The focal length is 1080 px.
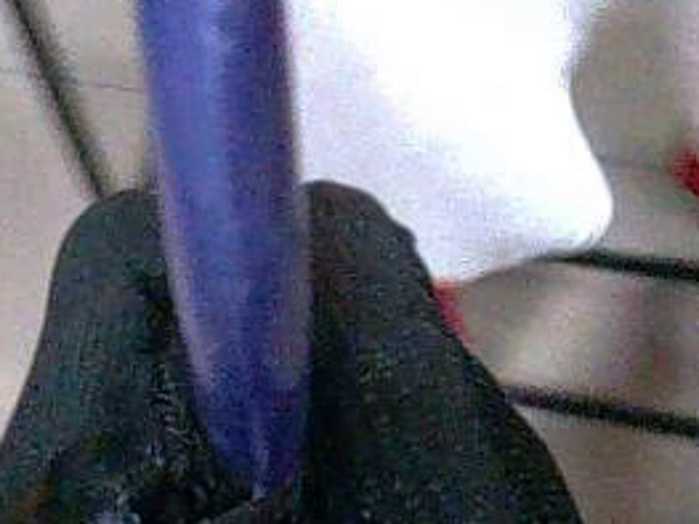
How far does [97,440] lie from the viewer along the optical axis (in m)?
0.061

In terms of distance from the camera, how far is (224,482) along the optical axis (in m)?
0.065

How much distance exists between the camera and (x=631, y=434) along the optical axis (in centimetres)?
86.7

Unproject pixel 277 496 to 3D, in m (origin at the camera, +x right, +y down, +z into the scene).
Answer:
(-0.004, 0.014, 0.065)

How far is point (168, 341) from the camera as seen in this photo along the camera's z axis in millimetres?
67

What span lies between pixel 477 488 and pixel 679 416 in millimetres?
847

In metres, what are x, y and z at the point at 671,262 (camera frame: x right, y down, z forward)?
(0.259, -0.003, 0.935)

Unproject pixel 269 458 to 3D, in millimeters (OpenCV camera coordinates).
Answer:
(-5, 12, 66)

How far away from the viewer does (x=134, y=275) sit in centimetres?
7.2

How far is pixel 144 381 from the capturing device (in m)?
0.064

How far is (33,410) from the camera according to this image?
64mm

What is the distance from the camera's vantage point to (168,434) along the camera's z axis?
0.204 ft

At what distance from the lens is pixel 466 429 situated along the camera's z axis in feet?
0.216
